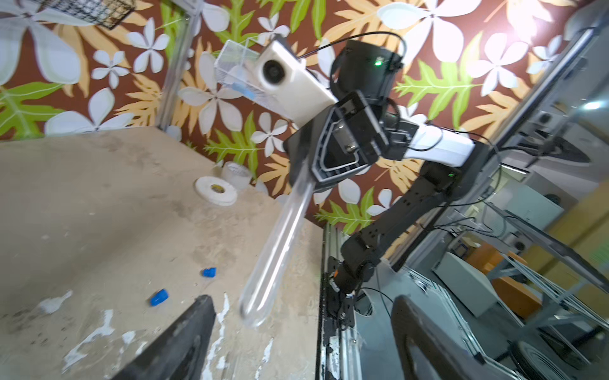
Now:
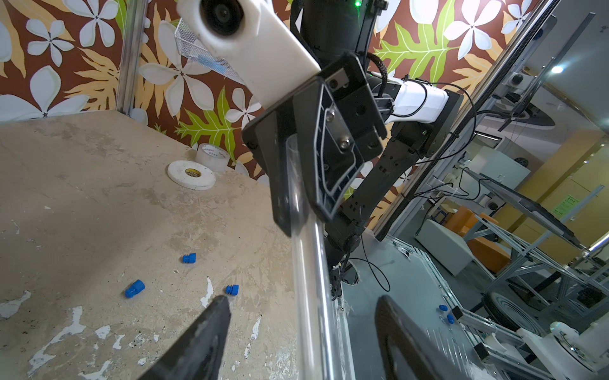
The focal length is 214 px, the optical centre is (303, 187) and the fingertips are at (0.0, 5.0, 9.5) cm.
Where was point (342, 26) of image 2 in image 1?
[366, 77]
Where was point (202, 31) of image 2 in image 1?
[261, 81]
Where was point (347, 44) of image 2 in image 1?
[369, 90]
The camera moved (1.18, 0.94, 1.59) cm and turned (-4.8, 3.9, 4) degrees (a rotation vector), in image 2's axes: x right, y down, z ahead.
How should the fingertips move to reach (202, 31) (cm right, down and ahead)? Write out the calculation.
Match in image 1: (261, 81)
Lens distortion: small
With the camera's turn undone = (261, 81) rotated by (4.8, -3.9, -4) degrees = (235, 60)
Shift in x = 235 - 202 = 33 px
Pixels from centre = 235 - 303 = -68 px
Depth = (focal length * move right - pixels from centre * move ahead) / shift = (214 * 1.18 - (-68) * 1.59) / 33 = (252.52 - (-108.12)) / 33 = 360.64 / 33 = 10.9 cm
Right of the camera ~ -5.1 cm
Down from the camera ~ -7.5 cm
From the fingertips = (right, down, depth) - fingertips = (-5.1, -7.5, 10.9) - (0.0, 5.0, 9.5) = (-5.1, -12.5, 1.4) cm
Would the fingertips close on that exact spot? no
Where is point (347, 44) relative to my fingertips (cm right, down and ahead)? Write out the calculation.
Match in image 1: (369, 90)
Lens distortion: small
With the camera's turn undone = (369, 90) rotated by (4.8, -3.9, -4) degrees = (348, 65)
Shift in y = 65 - 44 = 21 px
Pixels from centre = 65 - 187 = -122 px
Depth = (focal length * move down - pixels from centre * move ahead) / shift = (214 * 0.94 - (-122) * 1.59) / 21 = (201.16 - (-193.98)) / 21 = 395.14 / 21 = 18.8 cm
Right of the camera ~ 3.9 cm
Down from the camera ~ -11.8 cm
From the fingertips = (right, down, depth) - fingertips = (3.9, -11.8, 18.8) - (0.0, 5.0, 9.5) = (3.9, -16.8, 9.3) cm
Would the fingertips close on that exact spot? no
